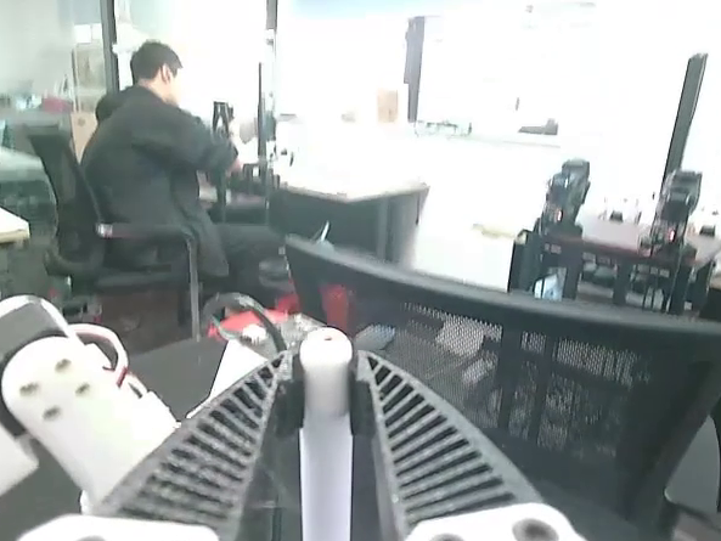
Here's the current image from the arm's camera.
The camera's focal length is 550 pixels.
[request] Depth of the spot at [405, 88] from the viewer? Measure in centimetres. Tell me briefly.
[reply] Looks like 269 cm.
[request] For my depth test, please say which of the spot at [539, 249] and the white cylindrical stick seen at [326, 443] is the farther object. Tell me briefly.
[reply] The spot at [539, 249] sits farther back.
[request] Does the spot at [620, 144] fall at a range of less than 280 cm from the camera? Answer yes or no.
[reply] Yes.
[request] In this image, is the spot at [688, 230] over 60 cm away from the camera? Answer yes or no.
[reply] Yes.
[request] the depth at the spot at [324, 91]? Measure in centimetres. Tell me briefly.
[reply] Somewhere near 302 cm.
